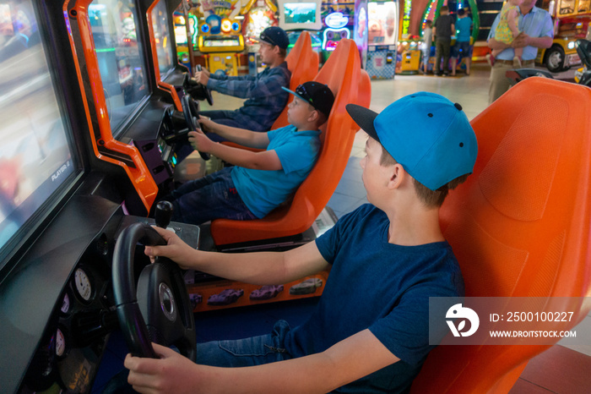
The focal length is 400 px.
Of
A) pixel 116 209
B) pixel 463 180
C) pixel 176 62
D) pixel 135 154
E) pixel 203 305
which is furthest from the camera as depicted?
pixel 176 62

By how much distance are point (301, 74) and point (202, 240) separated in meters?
1.79

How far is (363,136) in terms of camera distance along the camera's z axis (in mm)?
5133

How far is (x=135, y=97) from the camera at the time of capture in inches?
103

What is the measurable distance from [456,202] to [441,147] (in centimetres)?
27

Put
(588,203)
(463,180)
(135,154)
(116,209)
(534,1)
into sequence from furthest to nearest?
(534,1) > (135,154) > (116,209) > (463,180) > (588,203)

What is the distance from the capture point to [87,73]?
1.33m

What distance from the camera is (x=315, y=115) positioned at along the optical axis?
2.04 meters

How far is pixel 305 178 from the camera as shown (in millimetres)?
2033

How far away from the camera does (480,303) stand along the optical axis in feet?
2.96

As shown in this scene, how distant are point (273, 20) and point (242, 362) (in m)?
8.50

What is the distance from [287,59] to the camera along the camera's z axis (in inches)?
146

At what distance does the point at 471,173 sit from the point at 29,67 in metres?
1.27

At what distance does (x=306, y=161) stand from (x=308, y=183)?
11 centimetres

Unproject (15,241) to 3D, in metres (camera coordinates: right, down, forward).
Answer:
(-0.69, 0.11, 0.98)

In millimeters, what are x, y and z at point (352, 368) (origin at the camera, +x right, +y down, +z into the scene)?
(116, 348, 812)

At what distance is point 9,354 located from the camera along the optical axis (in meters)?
0.69

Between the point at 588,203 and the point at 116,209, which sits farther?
the point at 116,209

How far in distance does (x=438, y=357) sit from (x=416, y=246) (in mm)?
286

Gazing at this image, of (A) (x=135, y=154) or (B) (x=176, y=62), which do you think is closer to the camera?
(A) (x=135, y=154)

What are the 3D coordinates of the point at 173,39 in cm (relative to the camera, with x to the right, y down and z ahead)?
(-132, -171, 433)

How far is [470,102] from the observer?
657cm

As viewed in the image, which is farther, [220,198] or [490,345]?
[220,198]
